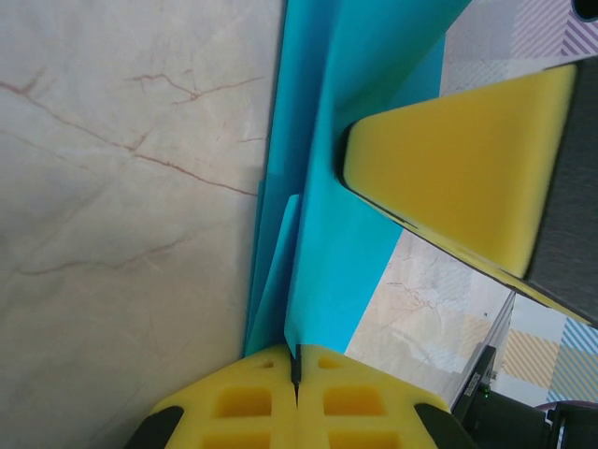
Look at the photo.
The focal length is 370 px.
Q1. Please report the distance between the lens and the surface at x=514, y=358.
A: 976 mm
B: 632 mm
A1. B

Q2. If you measured from the camera, how much farther would the surface at x=371, y=259 be than the surface at x=222, y=261?
A: 91 mm
B: 28 mm
C: 51 mm
A2. C

Q3. In the actual world, the surface at x=371, y=259 is how far from the surface at x=514, y=358?
A: 405 mm
B: 660 mm
C: 1075 mm
D: 249 mm
A3. B

Q4. Judging from the image, how far is the surface at x=467, y=224 from the surface at x=207, y=162?
A: 14 mm
B: 8 mm
C: 48 mm
D: 26 mm
A4. C

